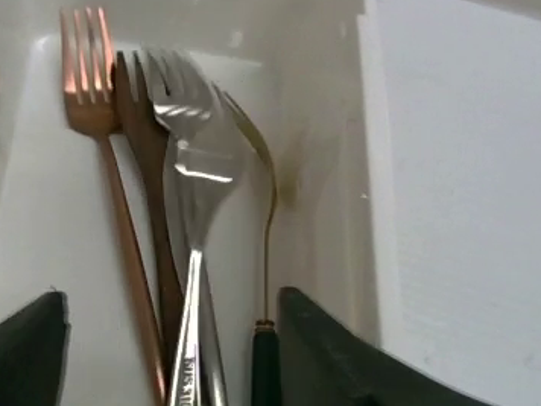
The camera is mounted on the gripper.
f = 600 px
Looking at the surface at (379, 277) and the surface at (47, 145), what sits nearer the lens is the surface at (379, 277).
The photo places the surface at (506, 237) at a depth of 28.6 centimetres.
Along the camera's viewing axis, the surface at (389, 358) is 9.9 centimetres out.
Between the surface at (175, 279) and the surface at (52, 352), the one more in the foreground is the surface at (52, 352).
In camera coordinates, the surface at (295, 234) has a depth of 24.5 centimetres.
The estimated distance from the surface at (52, 352) to the surface at (47, 145) is 15.2 centimetres.
The distance from the surface at (389, 358) to the surface at (379, 277) is 7.0 centimetres.
The distance separating the surface at (506, 237) and the surface at (175, 279) is roughly 15.3 centimetres.
